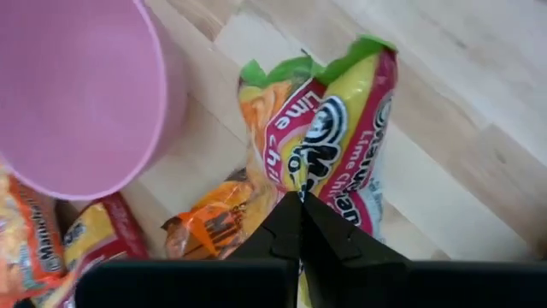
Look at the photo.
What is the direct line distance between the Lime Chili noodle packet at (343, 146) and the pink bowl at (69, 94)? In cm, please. 23.0cm
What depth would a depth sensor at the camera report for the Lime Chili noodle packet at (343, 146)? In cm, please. 11.5cm
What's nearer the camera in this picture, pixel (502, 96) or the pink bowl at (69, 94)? Pixel (502, 96)
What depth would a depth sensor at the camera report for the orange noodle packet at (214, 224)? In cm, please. 22.5cm
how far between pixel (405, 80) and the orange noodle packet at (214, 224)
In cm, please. 18.1cm
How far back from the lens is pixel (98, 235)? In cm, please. 24.0cm
